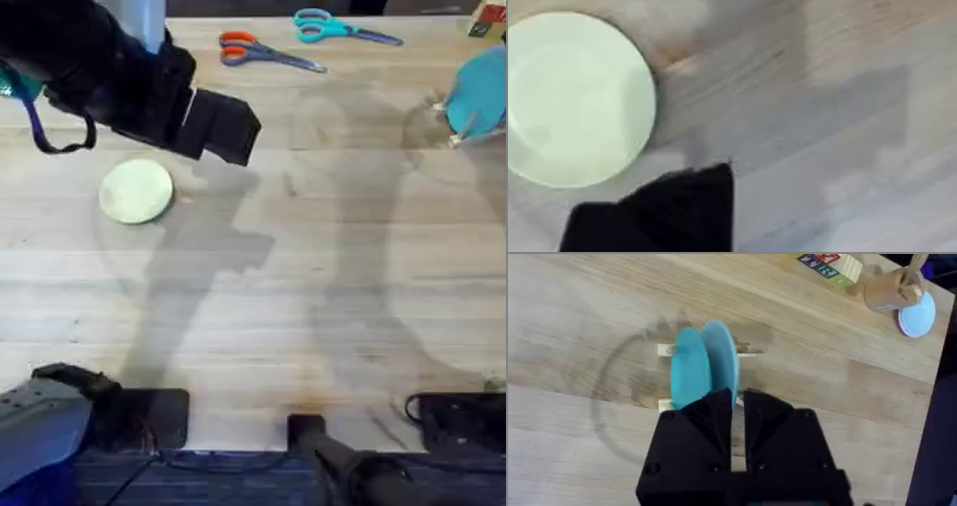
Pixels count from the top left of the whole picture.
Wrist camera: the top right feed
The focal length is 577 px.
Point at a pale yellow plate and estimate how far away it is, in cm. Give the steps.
Position in the image: (565, 102)
Edges: (564, 11), (564, 187)
Size in the image = 187 - 11 = 176 px
Real size ~ 11.6 cm
Distance from the camera = focal length * real size / size in the image = 577 * 11.6 / 176 = 38.0 cm
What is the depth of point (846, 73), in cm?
39.9
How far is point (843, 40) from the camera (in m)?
0.394
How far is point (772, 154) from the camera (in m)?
0.405
